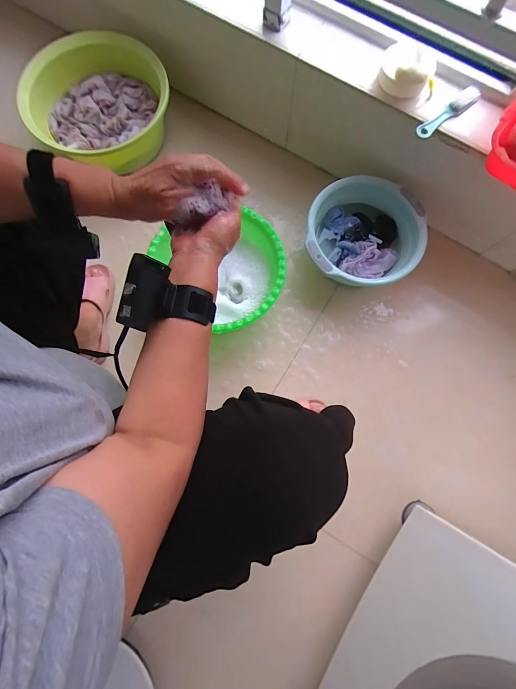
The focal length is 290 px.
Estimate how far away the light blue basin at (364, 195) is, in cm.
72.1
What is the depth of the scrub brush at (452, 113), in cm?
57.5
